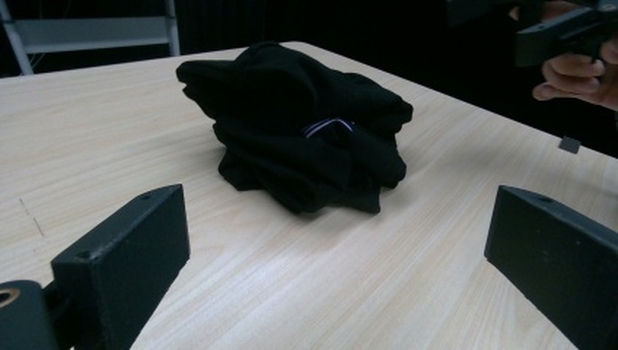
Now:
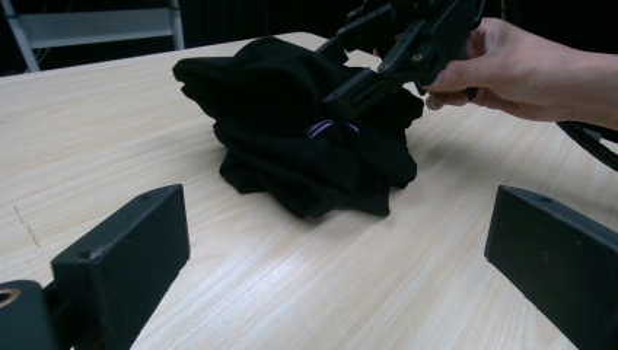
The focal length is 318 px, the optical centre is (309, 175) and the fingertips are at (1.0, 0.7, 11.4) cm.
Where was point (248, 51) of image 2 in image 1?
[249, 54]
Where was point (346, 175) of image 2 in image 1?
[339, 173]
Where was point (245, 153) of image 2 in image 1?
[244, 152]
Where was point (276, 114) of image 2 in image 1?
[274, 115]
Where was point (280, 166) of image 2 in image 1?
[277, 164]
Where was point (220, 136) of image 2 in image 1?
[220, 135]
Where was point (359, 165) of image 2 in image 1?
[352, 164]
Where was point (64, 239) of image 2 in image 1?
[69, 231]
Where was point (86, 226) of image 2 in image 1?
[90, 219]
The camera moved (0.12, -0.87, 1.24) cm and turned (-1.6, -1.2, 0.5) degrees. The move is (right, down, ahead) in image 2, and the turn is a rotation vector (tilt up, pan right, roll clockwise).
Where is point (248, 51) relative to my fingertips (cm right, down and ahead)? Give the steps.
In image 1: (249, 54)
Lens distortion: small
With the camera's turn undone = (249, 54) rotated by (1.6, 1.2, -0.5) degrees = (254, 45)
Parallax in x = 254 - 248 = 6 px, too small to triangulate
Estimated depth ≈ 21.9 cm
Right of the camera = (x - centre x) * depth / focal length = (248 - 309) * 21.9 / 318 = -4.2 cm
Down from the camera = (y - centre y) * depth / focal length = (51 - 175) * 21.9 / 318 = -8.5 cm
Offset = (right, down, depth) - fingertips = (-4.2, -8.5, 21.9) - (1.0, 0.7, 11.4) = (-5.2, -9.2, 10.5) cm
Would the fingertips close on that exact spot? no
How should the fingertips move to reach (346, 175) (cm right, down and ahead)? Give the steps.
In image 1: (339, 173)
Lens distortion: small, but the point shifts too little to triangulate reliably
Estimated depth ≈ 21.6 cm
Right of the camera = (x - centre x) * depth / focal length = (346 - 309) * 21.6 / 318 = 2.5 cm
Down from the camera = (y - centre y) * depth / focal length = (175 - 175) * 21.6 / 318 = 0.0 cm
Offset = (right, down, depth) - fingertips = (2.5, 0.0, 21.6) - (1.0, 0.7, 11.4) = (1.5, -0.7, 10.2) cm
Would the fingertips close on that exact spot? no
